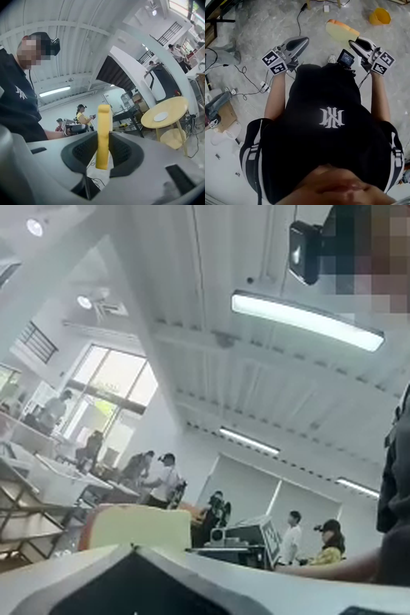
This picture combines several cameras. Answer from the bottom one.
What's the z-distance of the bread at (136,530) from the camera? 7.4 in, roughly.
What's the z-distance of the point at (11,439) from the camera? 50.4 in, roughly.
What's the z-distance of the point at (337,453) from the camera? 152.7 in, roughly.
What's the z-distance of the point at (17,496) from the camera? 29.5 in, roughly.
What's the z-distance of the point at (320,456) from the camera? 153.1 in, roughly.
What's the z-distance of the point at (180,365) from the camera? 136.2 in, roughly.
